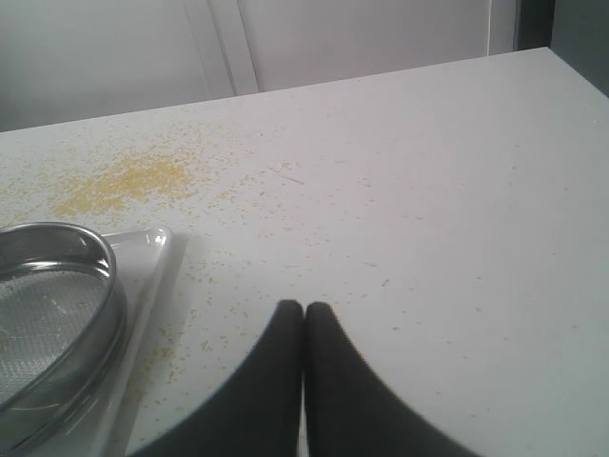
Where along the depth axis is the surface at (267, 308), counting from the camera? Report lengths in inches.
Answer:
14.1
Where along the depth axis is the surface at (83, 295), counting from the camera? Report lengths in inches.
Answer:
15.8
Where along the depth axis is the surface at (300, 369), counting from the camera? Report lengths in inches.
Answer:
3.6
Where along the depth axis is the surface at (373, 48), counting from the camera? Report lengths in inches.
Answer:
41.6
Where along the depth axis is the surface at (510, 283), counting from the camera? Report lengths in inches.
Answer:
13.3
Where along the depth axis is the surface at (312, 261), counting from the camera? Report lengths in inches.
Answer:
15.4
